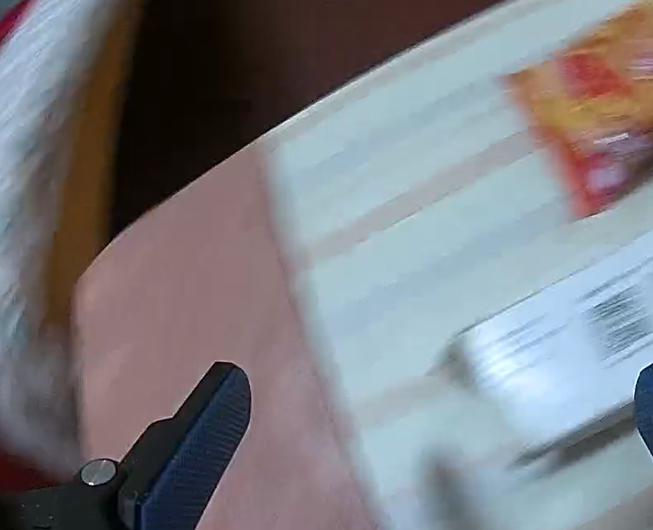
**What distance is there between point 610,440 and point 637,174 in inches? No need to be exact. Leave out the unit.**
5

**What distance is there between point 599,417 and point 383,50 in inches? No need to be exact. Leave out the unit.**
39

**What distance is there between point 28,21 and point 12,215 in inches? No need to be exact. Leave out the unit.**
26

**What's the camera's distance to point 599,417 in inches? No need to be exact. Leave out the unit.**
6

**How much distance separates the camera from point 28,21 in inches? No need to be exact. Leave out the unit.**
32

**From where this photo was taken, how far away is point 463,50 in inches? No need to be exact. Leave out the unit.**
10

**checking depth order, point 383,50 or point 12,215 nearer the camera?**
point 12,215

